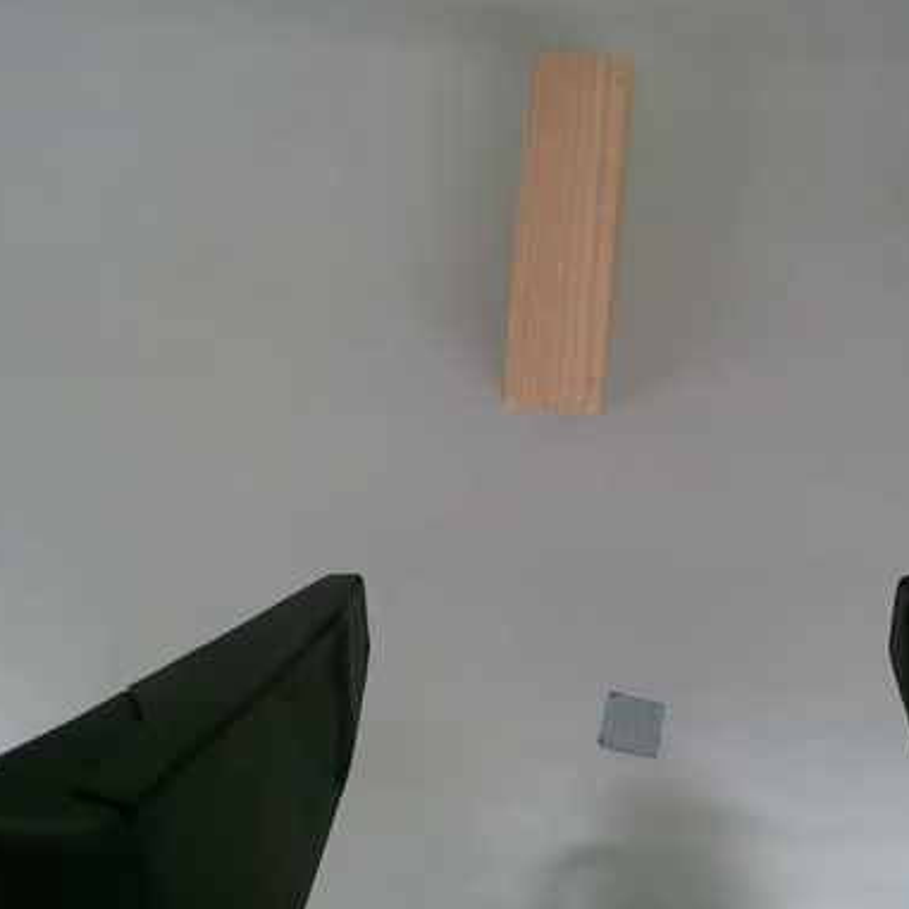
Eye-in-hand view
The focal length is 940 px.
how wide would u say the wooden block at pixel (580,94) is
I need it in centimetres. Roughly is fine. I'd put it at 3 cm.
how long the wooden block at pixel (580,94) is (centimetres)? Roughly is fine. Around 12 cm, longest side.
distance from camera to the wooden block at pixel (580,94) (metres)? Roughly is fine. 0.32 m from the camera.
